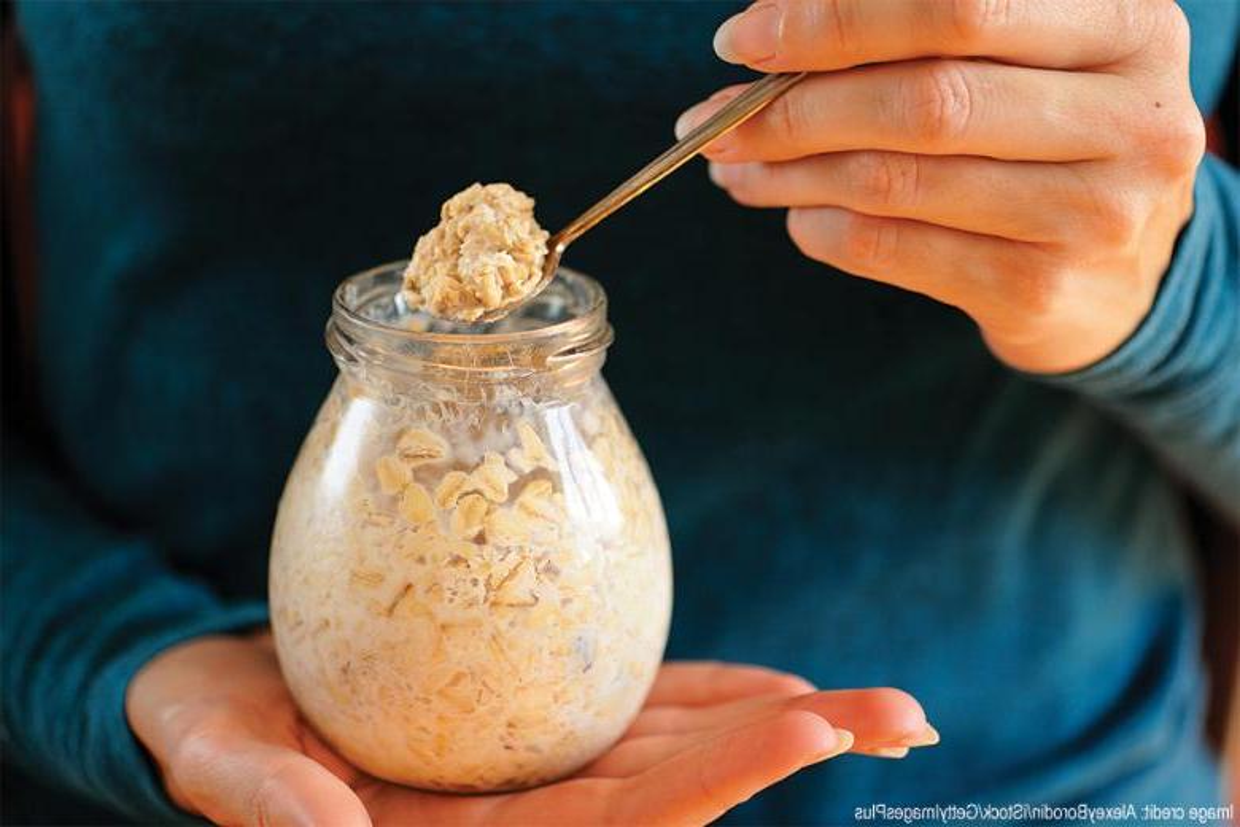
Operator: depth from camera for the jar neck
A. 396 millimeters B. 185 millimeters C. 126 millimeters D. 271 millimeters
Robot: A
Operator: How broad is the glass jar at (471,546)?
A. 84 millimeters B. 148 millimeters C. 47 millimeters D. 27 millimeters
Robot: A
Operator: Need to know how long the jar neck is before moving on.
A. 141 millimeters B. 215 millimeters C. 93 millimeters D. 61 millimeters
Robot: D
Operator: What distance separates the jar neck at (469,349) from the spoon at (657,174)?
A. 55 millimeters B. 30 millimeters
Robot: A
